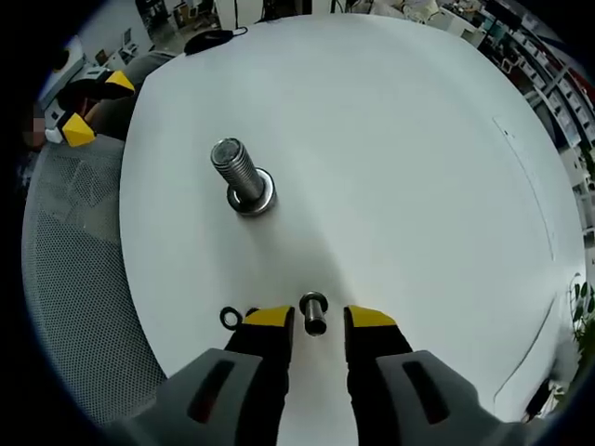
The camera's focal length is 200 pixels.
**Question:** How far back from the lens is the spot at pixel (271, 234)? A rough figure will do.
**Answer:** Its depth is about 15 centimeters.

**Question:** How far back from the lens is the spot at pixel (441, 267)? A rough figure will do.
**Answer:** Its depth is about 14 centimeters.

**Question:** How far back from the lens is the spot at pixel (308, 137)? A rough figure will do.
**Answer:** Its depth is about 17 centimeters.

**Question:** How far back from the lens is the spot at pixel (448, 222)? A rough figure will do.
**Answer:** Its depth is about 15 centimeters.

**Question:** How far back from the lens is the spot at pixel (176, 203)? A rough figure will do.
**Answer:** Its depth is about 15 centimeters.

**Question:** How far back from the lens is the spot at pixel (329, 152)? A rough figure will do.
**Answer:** Its depth is about 17 centimeters.

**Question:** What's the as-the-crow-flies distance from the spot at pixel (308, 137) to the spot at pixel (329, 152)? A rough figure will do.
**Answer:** Around 3 centimeters.

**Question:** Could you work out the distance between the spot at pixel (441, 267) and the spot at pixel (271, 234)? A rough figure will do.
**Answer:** About 15 centimeters apart.

